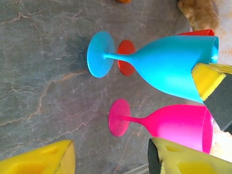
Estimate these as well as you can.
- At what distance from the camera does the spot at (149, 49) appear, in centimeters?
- 27.6 centimeters.
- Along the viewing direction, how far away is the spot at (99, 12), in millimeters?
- 366 millimeters.
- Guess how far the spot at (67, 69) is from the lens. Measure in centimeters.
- 31.2 centimeters.
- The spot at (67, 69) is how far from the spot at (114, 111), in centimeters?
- 14.5 centimeters.
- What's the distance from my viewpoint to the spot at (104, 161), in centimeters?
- 40.0 centimeters.
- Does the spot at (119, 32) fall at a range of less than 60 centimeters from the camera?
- Yes.
